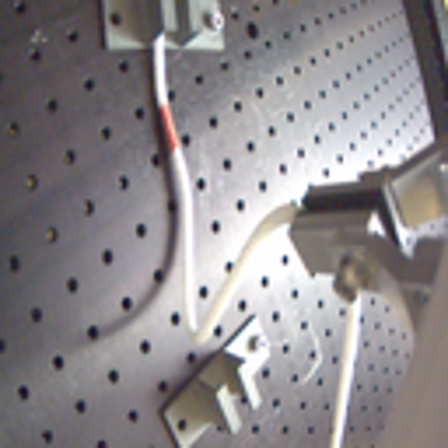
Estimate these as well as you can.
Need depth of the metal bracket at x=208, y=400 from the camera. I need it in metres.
About 0.239 metres.
